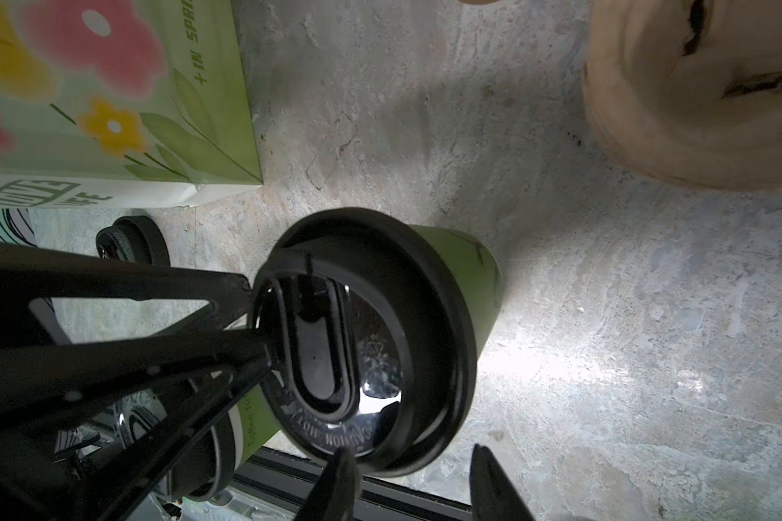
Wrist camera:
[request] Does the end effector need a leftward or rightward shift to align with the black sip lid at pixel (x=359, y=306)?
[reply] From what I can see, left.
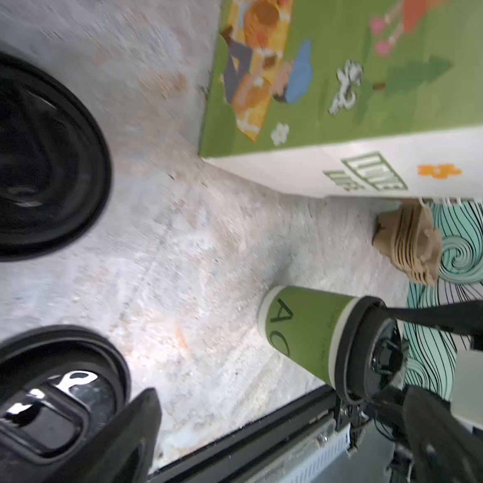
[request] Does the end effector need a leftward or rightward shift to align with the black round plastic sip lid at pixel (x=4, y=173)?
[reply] From what I can see, left.
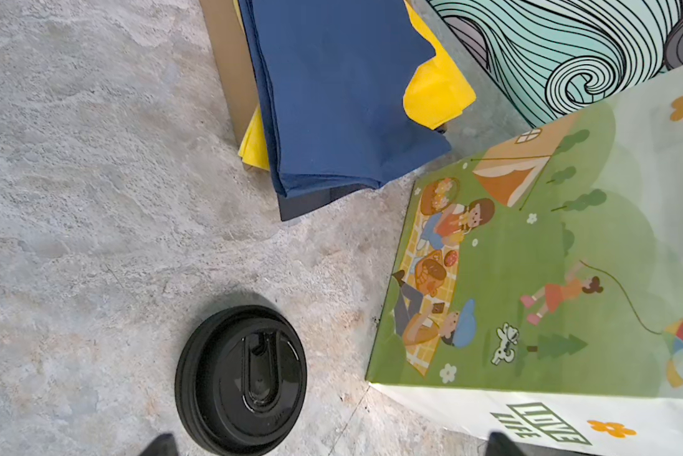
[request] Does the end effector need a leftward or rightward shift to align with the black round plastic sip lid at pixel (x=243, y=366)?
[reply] From what I can see, left.
